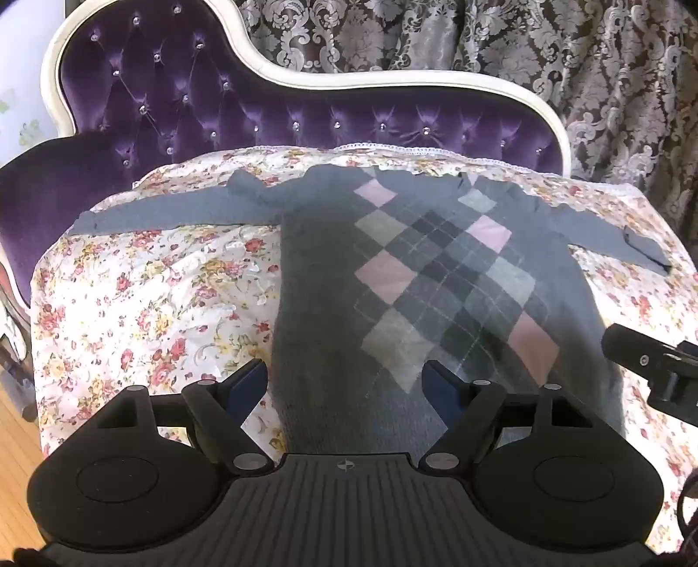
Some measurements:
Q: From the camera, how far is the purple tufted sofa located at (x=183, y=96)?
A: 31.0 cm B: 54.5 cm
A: B
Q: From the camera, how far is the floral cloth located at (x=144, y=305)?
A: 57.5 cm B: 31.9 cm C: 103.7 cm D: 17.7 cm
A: B
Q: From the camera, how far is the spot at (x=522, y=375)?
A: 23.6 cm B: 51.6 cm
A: A
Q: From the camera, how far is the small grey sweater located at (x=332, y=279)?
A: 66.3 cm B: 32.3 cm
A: B
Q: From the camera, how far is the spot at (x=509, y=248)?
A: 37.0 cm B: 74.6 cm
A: A
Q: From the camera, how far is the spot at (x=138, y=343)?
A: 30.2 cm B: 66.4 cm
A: A
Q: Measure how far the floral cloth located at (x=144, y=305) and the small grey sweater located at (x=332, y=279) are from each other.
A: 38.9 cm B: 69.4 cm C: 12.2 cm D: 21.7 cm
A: D
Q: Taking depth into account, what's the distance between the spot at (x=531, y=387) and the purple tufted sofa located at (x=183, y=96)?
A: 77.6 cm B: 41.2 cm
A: A
